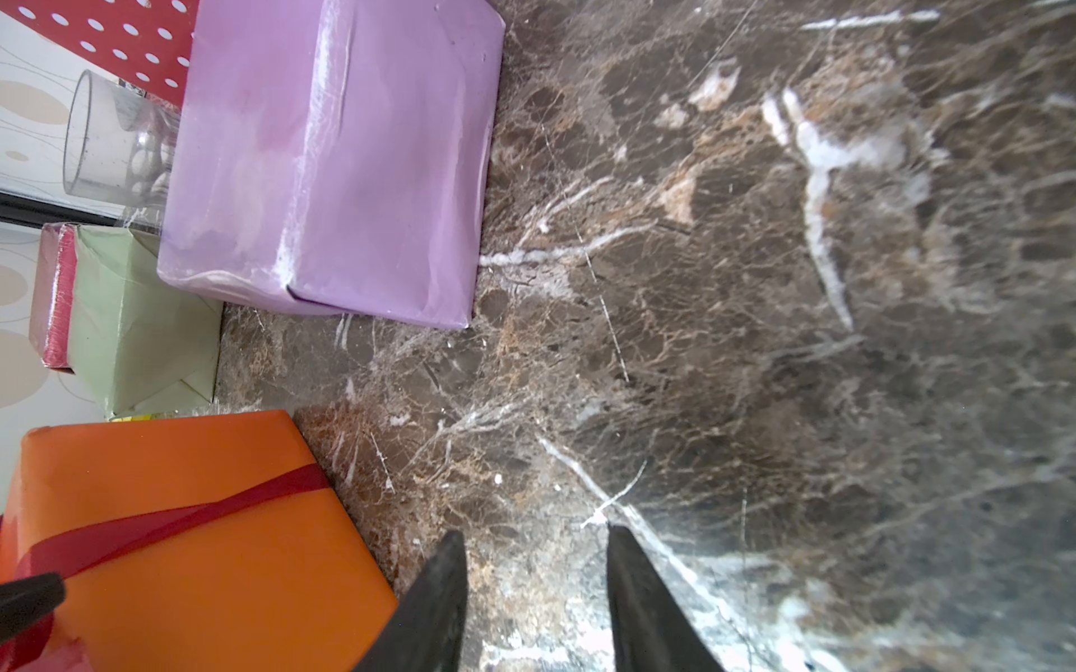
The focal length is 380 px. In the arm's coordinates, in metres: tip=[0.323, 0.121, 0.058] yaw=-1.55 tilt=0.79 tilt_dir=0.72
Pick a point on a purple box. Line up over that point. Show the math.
Purple box: pixel (332, 157)
Going straight down, the gripper lands at: (610, 498)
Gap right in the picture ≈ -0.059 m
Gap up in the picture ≈ 0.103 m
Picture right, in the arm's axes = (cos(yaw), sin(yaw)) = (cos(-1.55), sin(-1.55)) = (0.021, -1.000)
Picture up, in the arm's axes = (-sin(yaw), cos(yaw)) = (1.000, 0.021)
Move = gap right * picture right + gap up * picture up = -0.059 * (0.021, -1.000) + 0.103 * (1.000, 0.021) = (0.102, 0.061) m
Goal = tip + move = (0.323, 0.121) + (0.102, 0.061) = (0.425, 0.182) m
Distance to move = sqrt(0.102^2 + 0.061^2) = 0.119 m
Lined up to begin with (within 0.02 m)? 0.119 >= 0.02, so no
